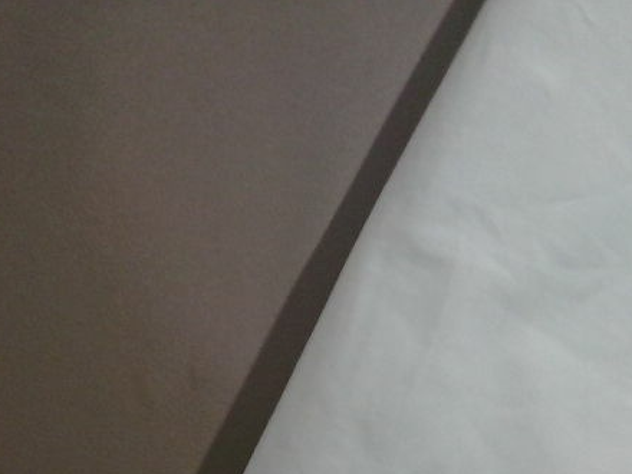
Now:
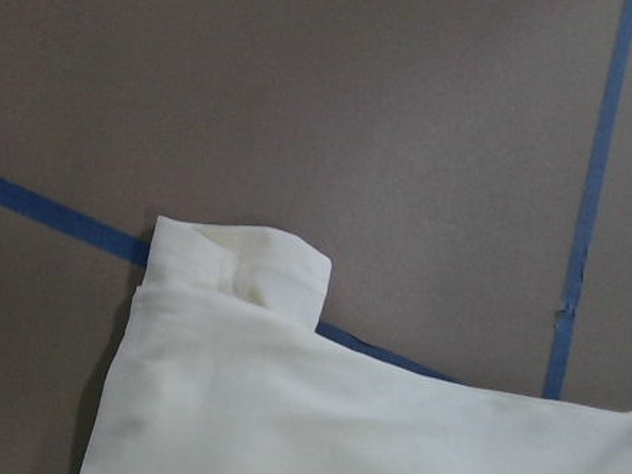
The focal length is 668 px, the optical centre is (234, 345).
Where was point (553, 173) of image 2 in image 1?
out of view
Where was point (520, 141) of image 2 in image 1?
out of view
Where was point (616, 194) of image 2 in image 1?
out of view
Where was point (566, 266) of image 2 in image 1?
out of view
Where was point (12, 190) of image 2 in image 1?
out of view
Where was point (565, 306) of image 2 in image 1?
out of view
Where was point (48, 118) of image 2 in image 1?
out of view
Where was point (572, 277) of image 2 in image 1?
out of view
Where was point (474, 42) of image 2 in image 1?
out of view
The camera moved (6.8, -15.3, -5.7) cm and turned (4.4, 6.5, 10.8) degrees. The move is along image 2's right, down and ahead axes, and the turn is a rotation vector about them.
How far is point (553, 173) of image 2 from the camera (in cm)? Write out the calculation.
In image 1: out of view, so can't triangulate
Estimated depth ≈ 32.7 cm
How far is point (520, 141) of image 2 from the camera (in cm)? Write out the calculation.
In image 1: out of view, so can't triangulate
Estimated depth ≈ 32.4 cm
